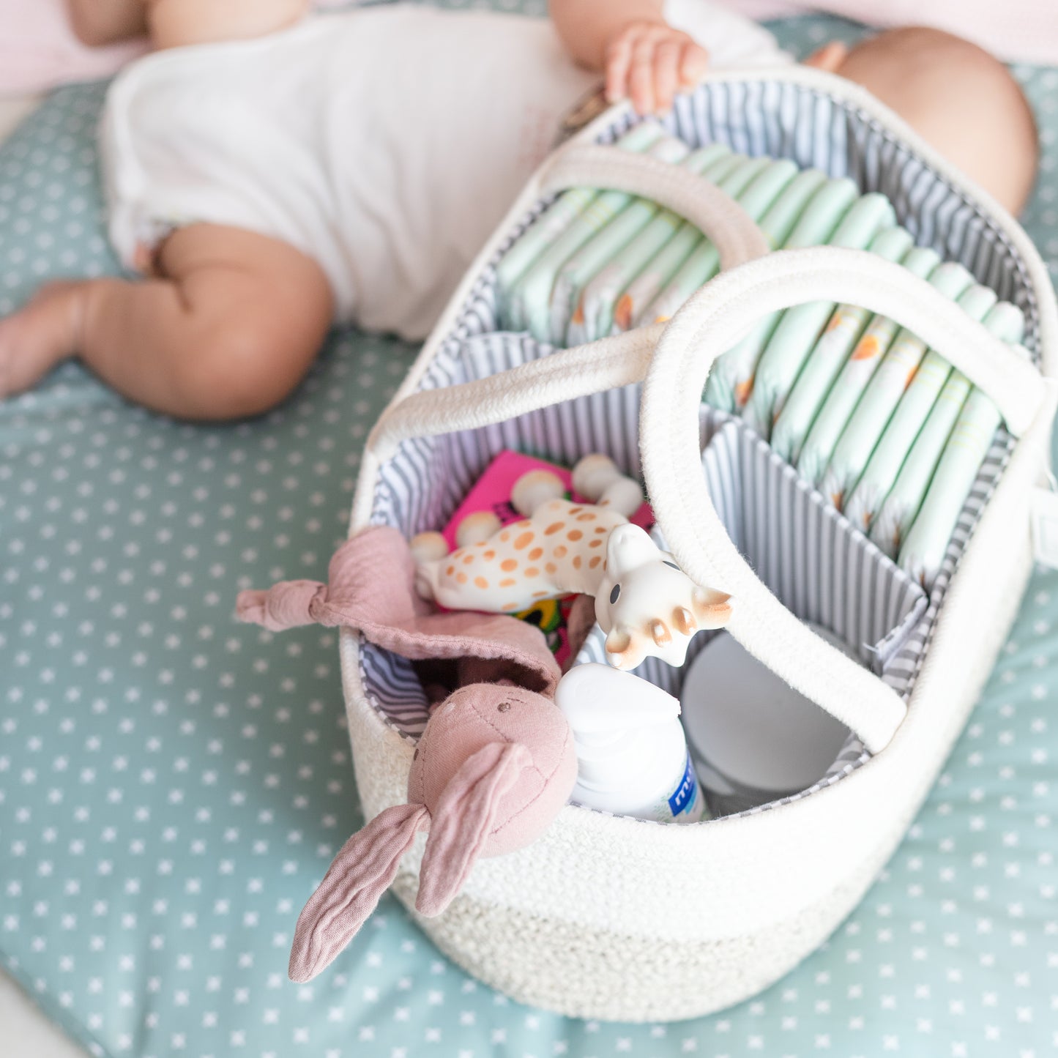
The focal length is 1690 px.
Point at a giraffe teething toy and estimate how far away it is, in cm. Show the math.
Location: (573, 565)
Edges: (421, 534), (729, 603)
Span in pixels = sqrt((729 - 421)**2 + (603 - 534)**2) = 316 px
Actual span ~ 13.8 cm
Depth = focal length * actual span / span in pixels = 1690 * 13.8 / 316 = 73.8 cm
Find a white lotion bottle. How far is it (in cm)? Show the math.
Location: (629, 747)
Edges: (575, 667), (677, 821)
Span in pixels = sqrt((677 - 575)**2 + (821 - 667)**2) = 185 px
Actual span ~ 7.1 cm
Depth = focal length * actual span / span in pixels = 1690 * 7.1 / 185 = 64.9 cm
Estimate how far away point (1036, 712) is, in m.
0.837
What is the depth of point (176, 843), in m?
0.843
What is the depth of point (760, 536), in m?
0.822
